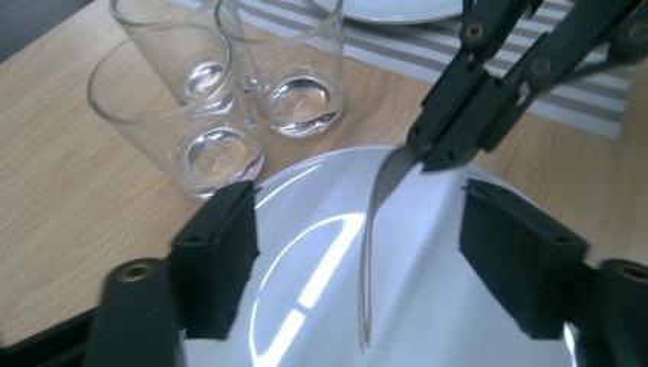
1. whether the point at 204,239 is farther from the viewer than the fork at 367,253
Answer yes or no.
No
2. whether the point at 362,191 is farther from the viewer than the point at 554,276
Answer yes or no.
Yes
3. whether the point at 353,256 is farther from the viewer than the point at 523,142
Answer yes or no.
No
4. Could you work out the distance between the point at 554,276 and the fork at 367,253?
12.1 centimetres
